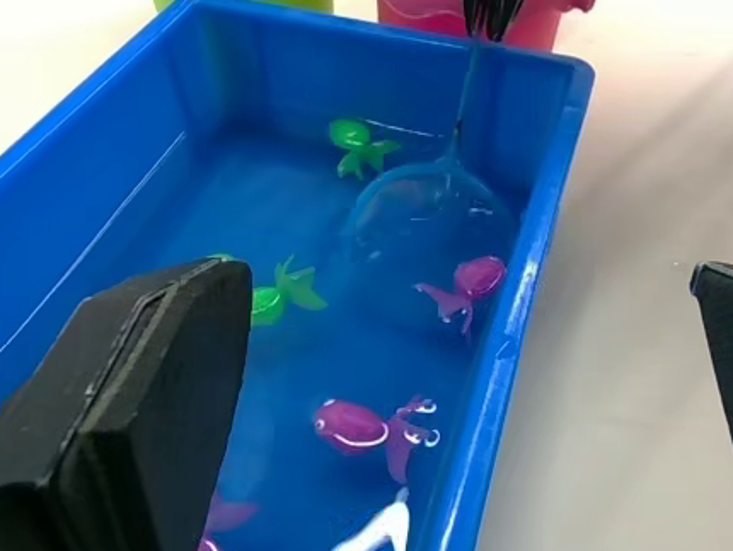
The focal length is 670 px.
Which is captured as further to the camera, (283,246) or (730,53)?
(730,53)

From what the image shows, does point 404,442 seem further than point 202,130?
No

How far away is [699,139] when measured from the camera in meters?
0.352

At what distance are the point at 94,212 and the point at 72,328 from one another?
0.717 ft

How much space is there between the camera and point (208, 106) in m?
0.326

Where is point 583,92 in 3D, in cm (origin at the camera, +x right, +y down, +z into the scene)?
(7.9, -6.6, 24.2)

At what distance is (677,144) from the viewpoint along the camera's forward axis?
349mm

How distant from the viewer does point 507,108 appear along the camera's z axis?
0.275 m

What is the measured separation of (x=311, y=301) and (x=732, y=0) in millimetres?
397

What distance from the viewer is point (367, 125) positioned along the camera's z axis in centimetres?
30.9

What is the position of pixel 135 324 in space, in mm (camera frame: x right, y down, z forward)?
(-23, 5, 69)

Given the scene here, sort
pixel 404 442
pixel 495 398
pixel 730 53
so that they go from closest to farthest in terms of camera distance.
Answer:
pixel 495 398, pixel 404 442, pixel 730 53

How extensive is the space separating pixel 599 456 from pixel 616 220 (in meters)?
0.130

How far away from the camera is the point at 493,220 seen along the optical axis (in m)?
0.280

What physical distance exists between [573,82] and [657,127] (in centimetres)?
14.0

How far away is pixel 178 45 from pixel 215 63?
0.91 inches

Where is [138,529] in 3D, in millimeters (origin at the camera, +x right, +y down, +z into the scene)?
(-21, 23, 62)

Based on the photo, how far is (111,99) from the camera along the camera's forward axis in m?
0.267

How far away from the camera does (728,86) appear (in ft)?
1.271

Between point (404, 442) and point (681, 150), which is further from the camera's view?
point (681, 150)

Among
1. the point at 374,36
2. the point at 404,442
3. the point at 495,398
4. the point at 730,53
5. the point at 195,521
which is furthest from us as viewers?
the point at 730,53

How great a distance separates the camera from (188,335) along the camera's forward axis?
7.1 centimetres

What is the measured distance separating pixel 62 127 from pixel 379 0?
157 mm
